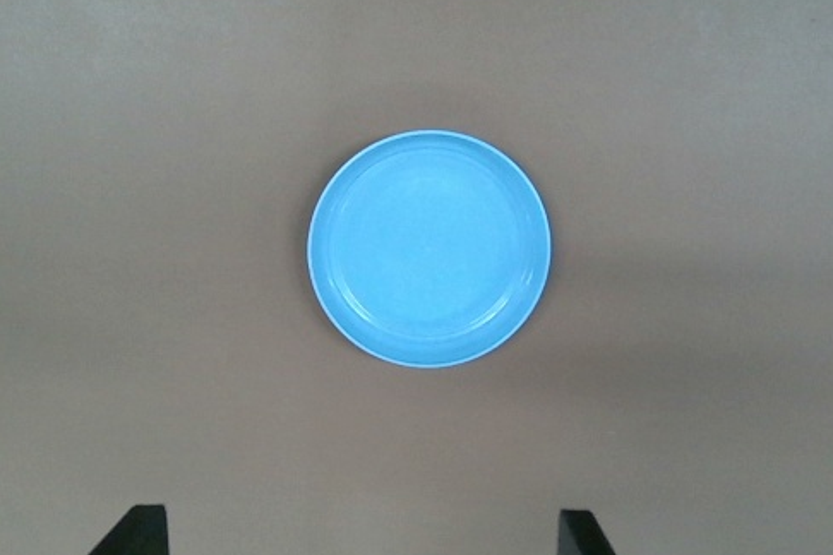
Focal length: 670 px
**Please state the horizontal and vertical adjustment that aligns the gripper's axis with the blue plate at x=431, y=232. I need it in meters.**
Go 0.029 m to the right and 0.055 m up.

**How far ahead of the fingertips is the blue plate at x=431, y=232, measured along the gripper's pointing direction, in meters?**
I'd say 0.398 m.

